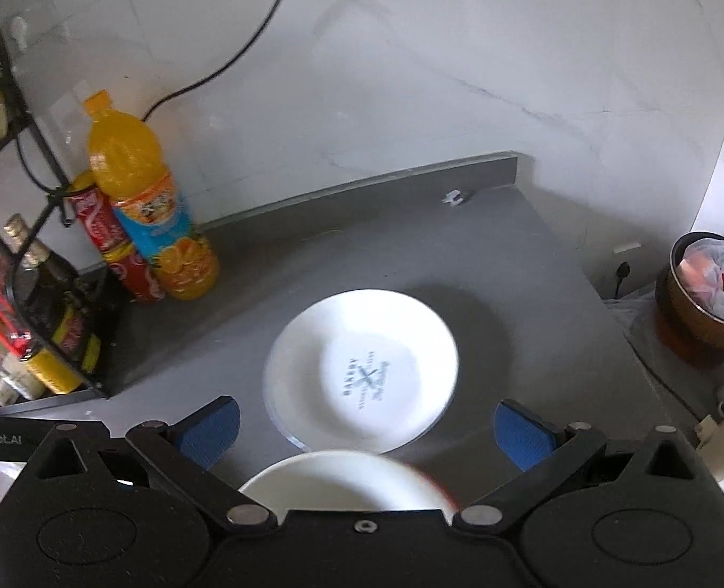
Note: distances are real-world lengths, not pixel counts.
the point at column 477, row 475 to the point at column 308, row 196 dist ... 40cm
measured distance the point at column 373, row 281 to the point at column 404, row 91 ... 24cm
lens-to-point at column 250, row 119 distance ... 44cm
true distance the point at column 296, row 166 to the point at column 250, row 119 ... 9cm
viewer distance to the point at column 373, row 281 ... 47cm
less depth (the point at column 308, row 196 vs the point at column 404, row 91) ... the point at column 404, row 91
